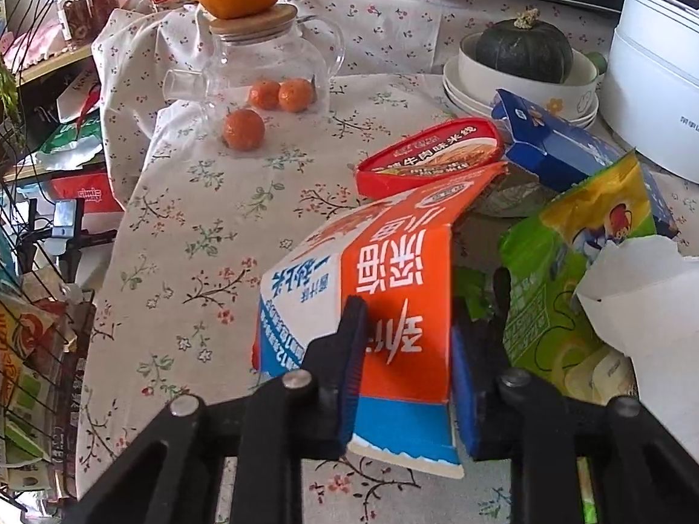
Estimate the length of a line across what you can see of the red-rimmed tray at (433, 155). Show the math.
Actual size ≈ 11.4 cm
Edges: (356, 179), (499, 133)
Size in the image = √((499 - 356)² + (179 - 133)²) = 150 px
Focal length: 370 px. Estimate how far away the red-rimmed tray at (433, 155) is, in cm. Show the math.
Distance from the camera = focal length · actual size / size in the image = 370 · 11.4 / 150 = 28.1 cm
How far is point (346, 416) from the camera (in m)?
0.07
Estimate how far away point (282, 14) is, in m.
0.28
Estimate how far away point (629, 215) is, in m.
0.18
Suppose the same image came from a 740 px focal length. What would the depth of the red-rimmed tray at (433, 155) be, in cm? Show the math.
Distance from the camera = focal length · actual size / size in the image = 740 · 11.4 / 150 = 56.2 cm
